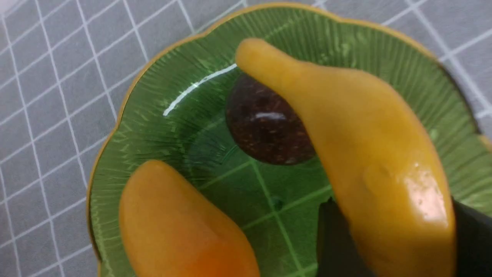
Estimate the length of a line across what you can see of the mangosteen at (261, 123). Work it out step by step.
True size ≈ 6.4 cm
Endpoints: (228, 97), (307, 159)
Apparent size = √((307 - 228)² + (159 - 97)²) = 100 px
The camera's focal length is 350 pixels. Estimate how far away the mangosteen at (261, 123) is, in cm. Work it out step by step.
Depth = focal length · true size / apparent size = 350 · 6.4 / 100 = 22.4 cm
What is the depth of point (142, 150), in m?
0.27
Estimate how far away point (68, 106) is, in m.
0.35
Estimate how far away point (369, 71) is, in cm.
20.9
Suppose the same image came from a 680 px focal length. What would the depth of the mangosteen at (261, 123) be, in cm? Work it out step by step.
Depth = focal length · true size / apparent size = 680 · 6.4 / 100 = 43.5 cm
